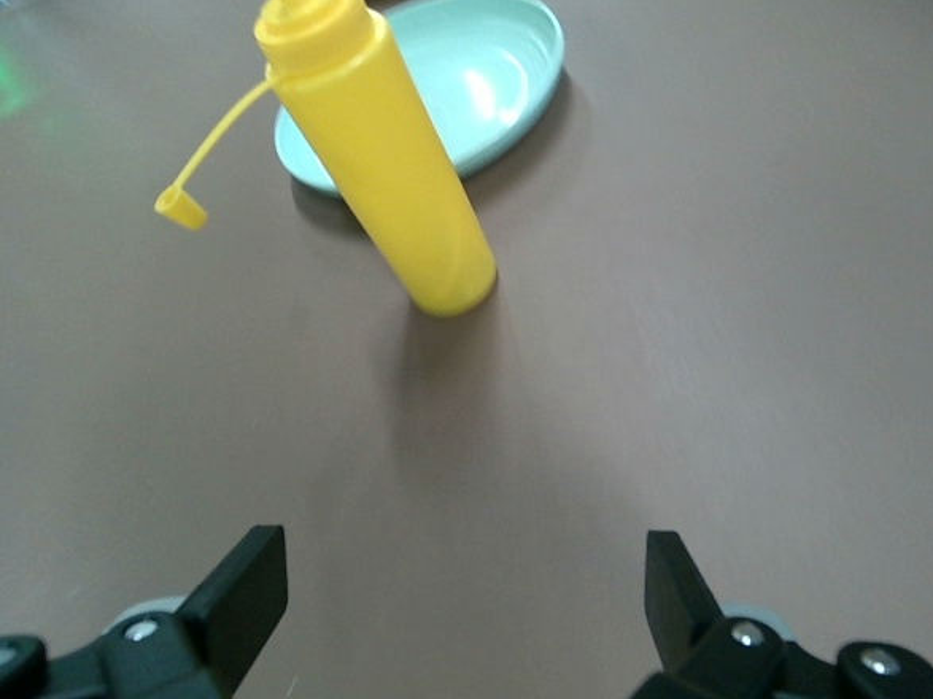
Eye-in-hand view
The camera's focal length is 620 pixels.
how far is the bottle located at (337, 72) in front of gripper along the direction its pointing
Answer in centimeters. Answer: around 5.5 centimeters
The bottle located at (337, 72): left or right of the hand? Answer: left
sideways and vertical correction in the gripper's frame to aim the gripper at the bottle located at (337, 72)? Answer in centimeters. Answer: 4.6 centimeters to the left, 13.6 centimeters up
